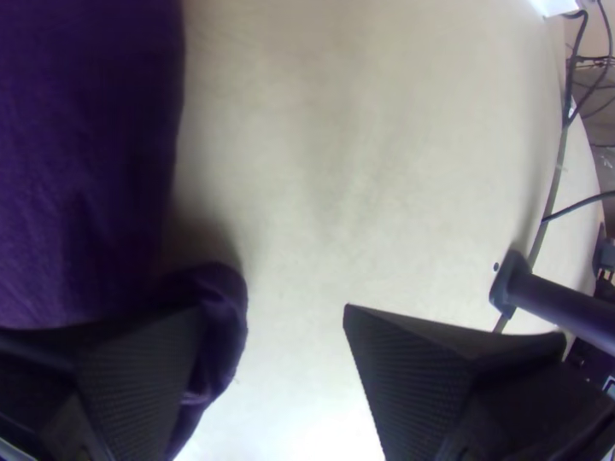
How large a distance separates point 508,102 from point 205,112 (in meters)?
0.208

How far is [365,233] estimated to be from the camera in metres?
0.144

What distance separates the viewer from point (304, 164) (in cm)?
12.8

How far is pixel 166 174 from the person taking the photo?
10.1cm

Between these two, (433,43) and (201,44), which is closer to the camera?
(201,44)

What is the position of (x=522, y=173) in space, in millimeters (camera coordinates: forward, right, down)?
(182, 169, -44)

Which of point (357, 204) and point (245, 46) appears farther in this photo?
point (357, 204)

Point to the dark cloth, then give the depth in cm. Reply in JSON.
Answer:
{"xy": [38, 163], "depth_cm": 7.4}

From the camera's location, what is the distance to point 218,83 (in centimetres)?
11.0

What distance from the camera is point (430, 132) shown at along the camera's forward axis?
147 mm

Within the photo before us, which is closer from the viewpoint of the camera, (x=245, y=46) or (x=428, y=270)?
(x=245, y=46)

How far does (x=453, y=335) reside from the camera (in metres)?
0.060

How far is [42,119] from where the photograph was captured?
0.072m

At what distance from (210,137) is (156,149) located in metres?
0.025

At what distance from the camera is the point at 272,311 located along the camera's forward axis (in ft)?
0.446

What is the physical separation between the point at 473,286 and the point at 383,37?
16.6 cm

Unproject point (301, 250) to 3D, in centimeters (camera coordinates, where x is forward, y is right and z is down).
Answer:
(13.5, -0.3, 0.9)

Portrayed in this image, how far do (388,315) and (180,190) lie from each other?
9.3cm
